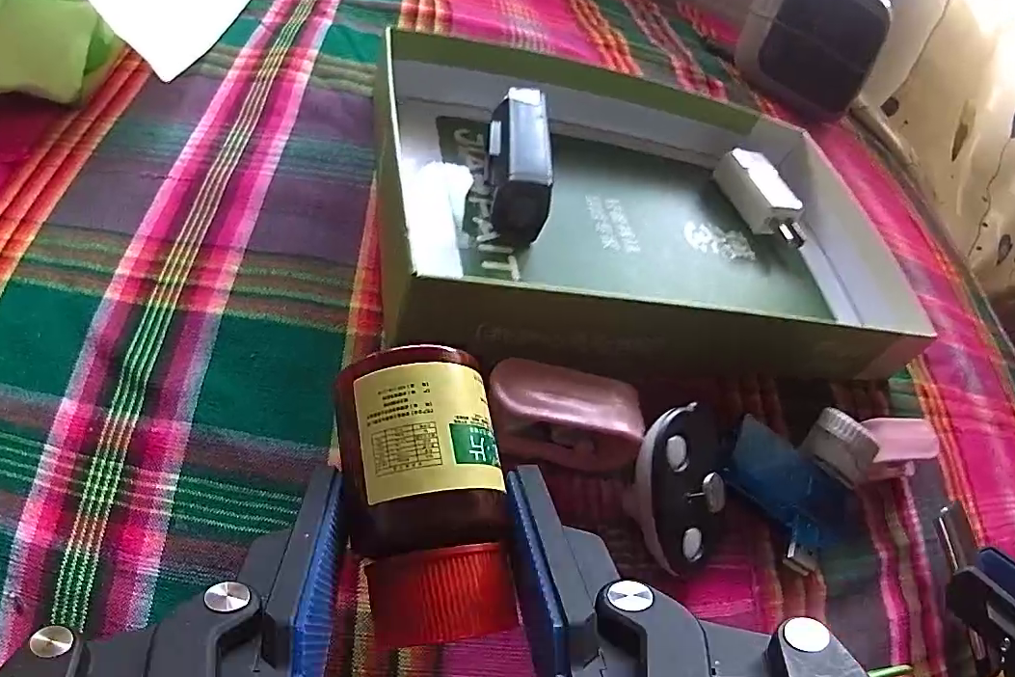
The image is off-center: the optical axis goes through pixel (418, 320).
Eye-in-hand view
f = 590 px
xyz of the brown bottle relative to the camera, in mm, axes x right, y down, z forward.
(1, 27, 101)

